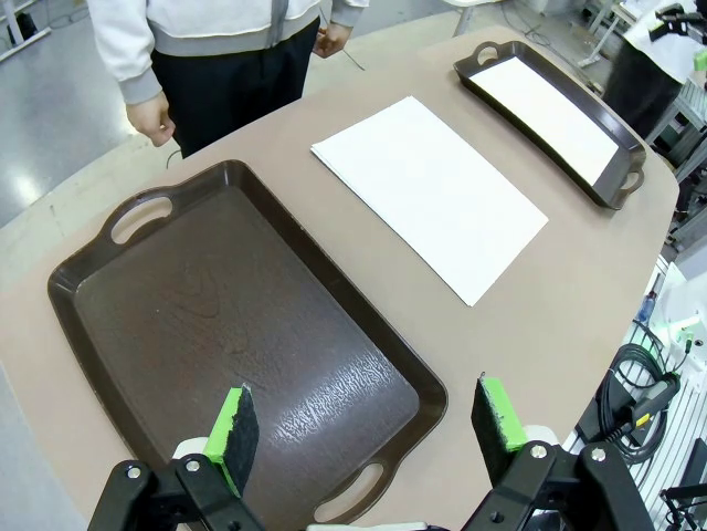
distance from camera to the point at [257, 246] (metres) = 0.448
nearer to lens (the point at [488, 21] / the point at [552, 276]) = point at [552, 276]
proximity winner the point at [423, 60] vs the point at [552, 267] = point at [552, 267]
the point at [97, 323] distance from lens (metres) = 0.377
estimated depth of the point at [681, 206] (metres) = 1.656
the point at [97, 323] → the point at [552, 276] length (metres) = 0.580
